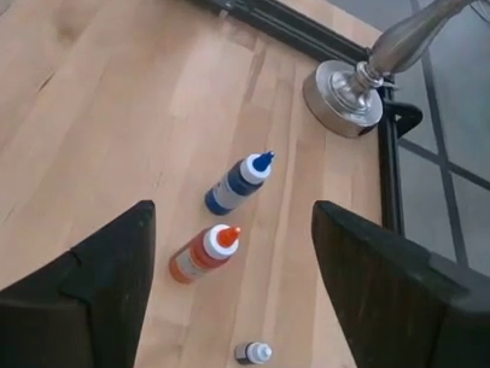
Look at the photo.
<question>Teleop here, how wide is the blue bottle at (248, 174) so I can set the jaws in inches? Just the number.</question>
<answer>1.3</answer>
